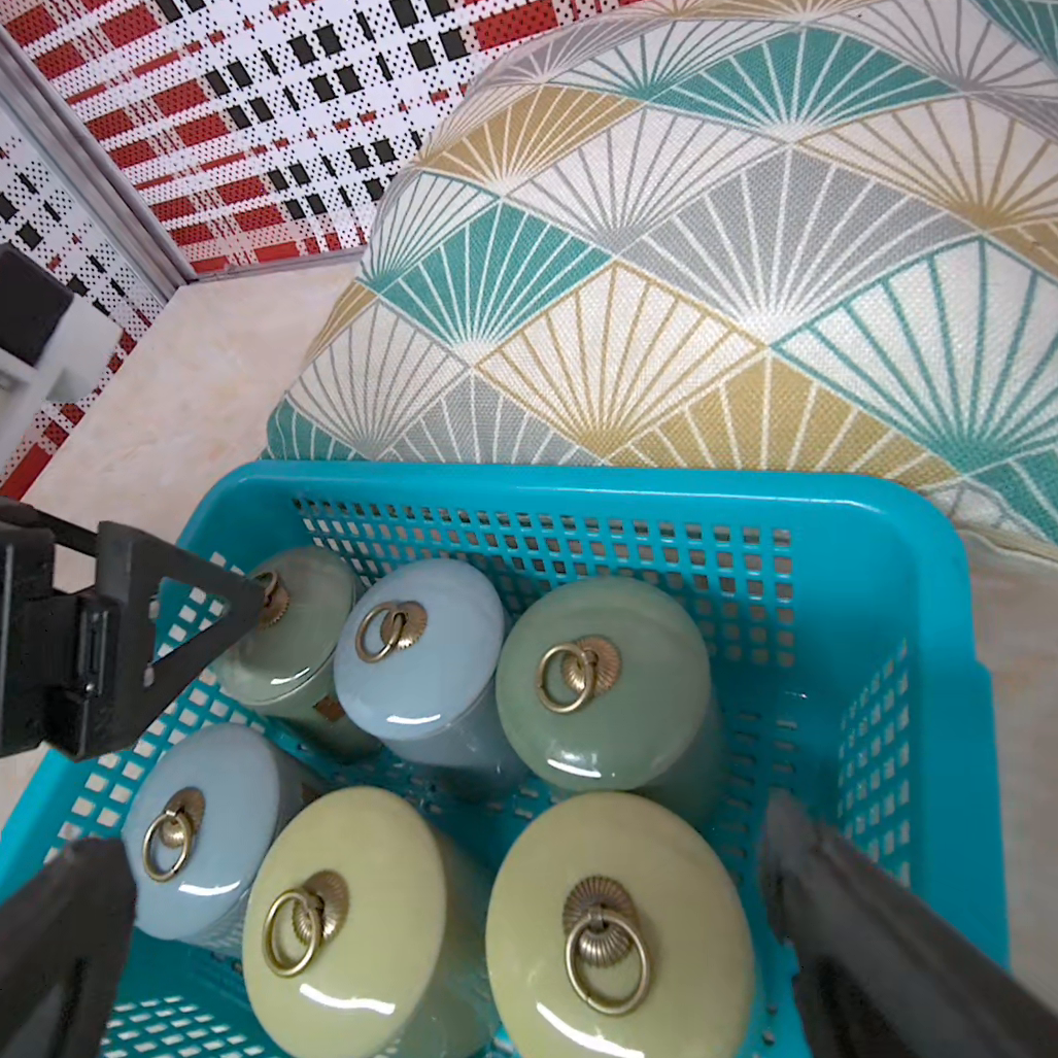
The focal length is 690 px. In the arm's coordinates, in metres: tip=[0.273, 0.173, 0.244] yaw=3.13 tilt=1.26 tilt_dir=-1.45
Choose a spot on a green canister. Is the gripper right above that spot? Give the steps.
Green canister: pixel (605, 664)
Going straight down, the gripper lands at: (638, 1047)
Error right in the image ~ 0.009 m, after correcting for the viewing angle (in raw pixels, the point is left of the landing spot)
Error up in the image ~ 0.105 m
Image right, in the arm's axes = (cos(yaw), sin(yaw)) = (cos(3.13), sin(3.13)) = (-1.000, 0.012)
Image up, in the arm's axes = (-sin(yaw), cos(yaw)) = (-0.012, -1.000)
Move = error right * image right + error up * image up = 0.009 * (-1.000, 0.012) + 0.105 * (-0.012, -1.000) = (-0.010, -0.105) m
Target = tip + move = (0.273, 0.173) + (-0.010, -0.105) = (0.263, 0.068) m
Distance to move = sqrt((-0.010)**2 + (-0.105)**2) = 0.105 m
Lined up (within 0.02 m)? 0.105 >= 0.02, so no
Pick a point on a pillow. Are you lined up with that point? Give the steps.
Pillow: pixel (770, 227)
Going straight down, the gripper lands at: (638, 1047)
Error right in the image ~ 0.106 m
Error up in the image ~ 0.223 m
Image right, in the arm's axes = (cos(yaw), sin(yaw)) = (cos(3.13), sin(3.13)) = (-1.000, 0.012)
Image up, in the arm's axes = (-sin(yaw), cos(yaw)) = (-0.012, -1.000)
Move = error right * image right + error up * image up = 0.106 * (-1.000, 0.012) + 0.223 * (-0.012, -1.000) = (-0.109, -0.222) m
Target = tip + move = (0.273, 0.173) + (-0.109, -0.222) = (0.164, -0.049) m
Distance to move = sqrt((-0.109)**2 + (-0.222)**2) = 0.247 m
Lined up (within 0.02 m)? 0.247 >= 0.02, so no
